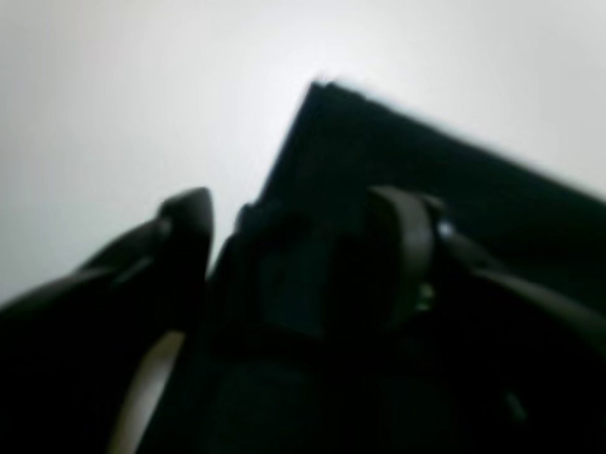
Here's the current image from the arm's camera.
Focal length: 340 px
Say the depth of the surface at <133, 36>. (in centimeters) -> 15.6 cm
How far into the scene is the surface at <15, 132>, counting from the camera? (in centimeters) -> 14.6 cm
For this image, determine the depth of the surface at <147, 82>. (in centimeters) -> 15.4 cm
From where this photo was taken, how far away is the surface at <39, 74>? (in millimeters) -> 150 mm
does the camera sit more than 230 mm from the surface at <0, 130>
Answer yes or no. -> No
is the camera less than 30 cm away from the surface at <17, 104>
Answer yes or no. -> Yes
